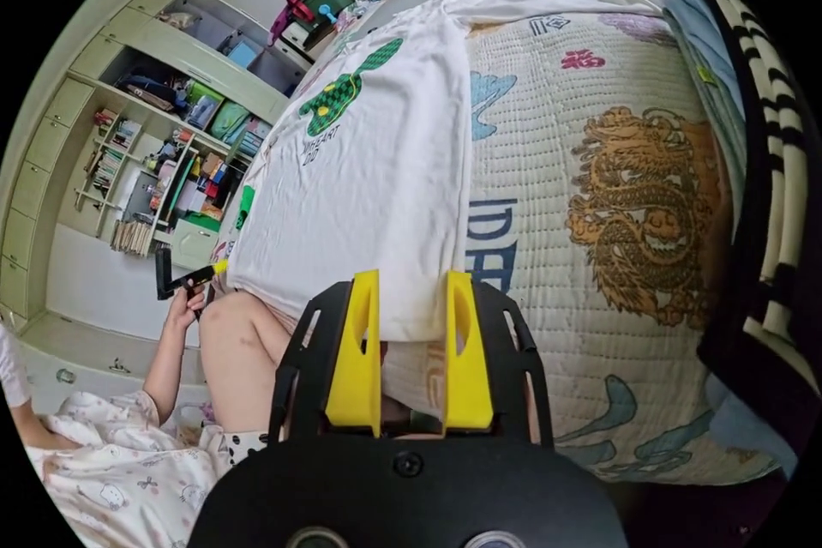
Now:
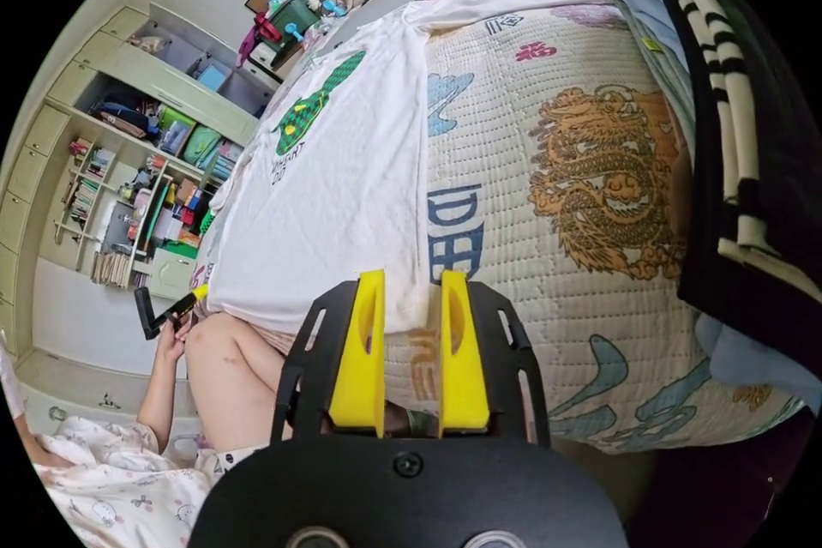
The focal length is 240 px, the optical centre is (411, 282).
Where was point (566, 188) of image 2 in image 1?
[605, 217]
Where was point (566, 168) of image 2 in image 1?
[607, 196]
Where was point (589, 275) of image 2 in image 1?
[617, 314]
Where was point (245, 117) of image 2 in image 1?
[275, 95]
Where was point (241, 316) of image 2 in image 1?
[261, 297]
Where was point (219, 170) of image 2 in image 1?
[247, 146]
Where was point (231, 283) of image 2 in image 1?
[254, 262]
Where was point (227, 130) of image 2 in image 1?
[256, 107]
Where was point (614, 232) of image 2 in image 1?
[648, 273]
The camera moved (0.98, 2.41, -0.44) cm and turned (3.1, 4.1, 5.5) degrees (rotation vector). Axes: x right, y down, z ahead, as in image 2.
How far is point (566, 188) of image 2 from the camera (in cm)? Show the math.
Same point in image 1: (605, 217)
Lens distortion: too large to triangulate
Depth ≈ 18.8 cm
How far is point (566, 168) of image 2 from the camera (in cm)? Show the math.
Same point in image 1: (607, 196)
Lens distortion: too large to triangulate
Depth ≈ 19.0 cm
